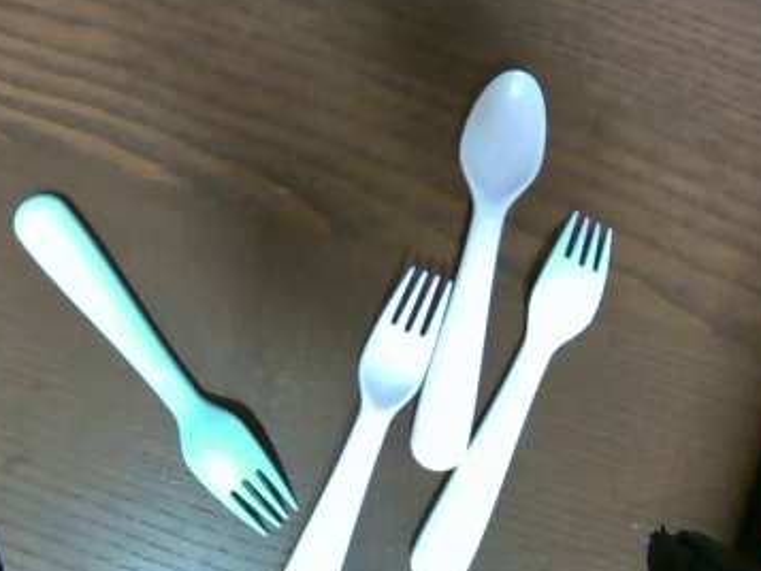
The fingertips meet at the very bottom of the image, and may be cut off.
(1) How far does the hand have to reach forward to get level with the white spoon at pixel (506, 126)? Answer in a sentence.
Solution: Along where the gripper points, the separation between its tips and the white spoon at pixel (506, 126) is 8.1 inches.
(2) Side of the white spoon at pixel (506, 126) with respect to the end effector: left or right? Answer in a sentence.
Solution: In the photo, the white spoon at pixel (506, 126) is found to the right of the gripper.
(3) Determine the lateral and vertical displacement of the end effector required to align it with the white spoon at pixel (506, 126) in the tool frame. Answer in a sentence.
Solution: To center the white spoon at pixel (506, 126) on the tool axis, the gripper moves 2.9 inches right and 0.9 inches up.
